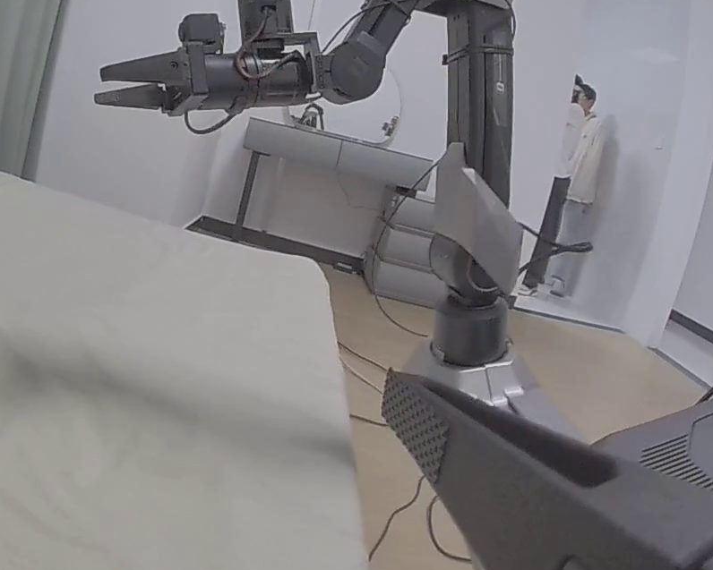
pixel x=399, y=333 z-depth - 232.2 centimeters
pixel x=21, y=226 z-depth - 80.1 centimeters
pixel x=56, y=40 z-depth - 165.5 centimeters
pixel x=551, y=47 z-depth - 276.6 centimeters
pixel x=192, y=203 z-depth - 238.5 centimeters
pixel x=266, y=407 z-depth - 60.7 centimeters
